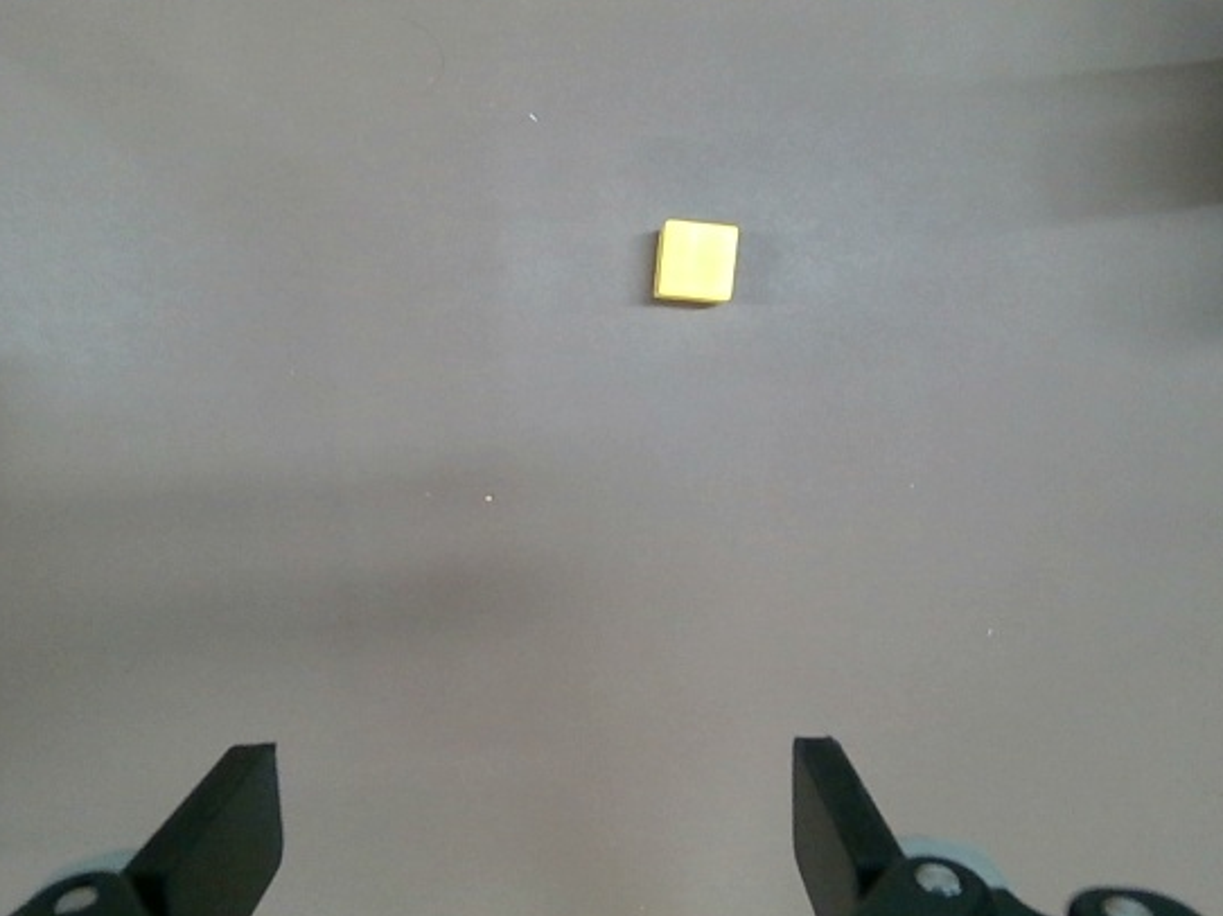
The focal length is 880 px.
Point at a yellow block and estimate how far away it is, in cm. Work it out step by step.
Position in the image: (696, 249)
Edges: (692, 300), (699, 221)
Apparent span = sqrt((699 - 692)^2 + (300 - 221)^2) = 79 px
Actual span: about 5.2 cm
Distance from the camera = focal length * actual span / apparent span = 880 * 5.2 / 79 = 57.9 cm
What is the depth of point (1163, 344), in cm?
62.9
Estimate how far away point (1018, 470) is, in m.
0.641
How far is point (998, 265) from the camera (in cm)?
62.3
